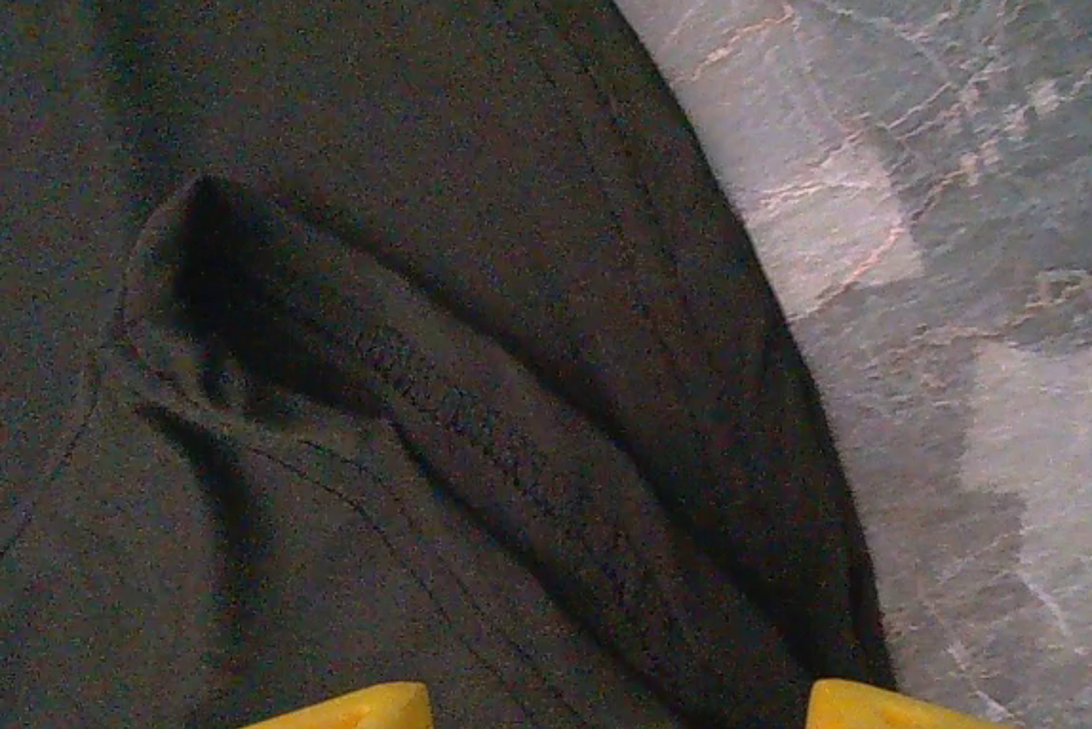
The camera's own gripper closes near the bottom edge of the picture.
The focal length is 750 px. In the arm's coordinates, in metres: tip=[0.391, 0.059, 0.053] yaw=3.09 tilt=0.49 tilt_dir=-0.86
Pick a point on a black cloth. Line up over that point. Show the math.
Black cloth: pixel (449, 412)
Going straight down, the gripper lands at: (683, 631)
Gap right in the picture: about -0.043 m
Gap up in the picture: about 0.035 m
Picture right, in the arm's axes = (cos(yaw), sin(yaw)) = (cos(3.09), sin(3.09)) = (-0.999, 0.052)
Picture up, in the arm's axes = (-sin(yaw), cos(yaw)) = (-0.052, -0.999)
Move = gap right * picture right + gap up * picture up = -0.043 * (-0.999, 0.052) + 0.035 * (-0.052, -0.999) = (0.041, -0.037) m
Target = tip + move = (0.391, 0.059) + (0.041, -0.037) = (0.432, 0.022) m
Length of the move = sqrt(0.041^2 + (-0.037)^2) = 0.055 m
Lined up before moving (within 0.02 m)? 0.055 >= 0.02, so no
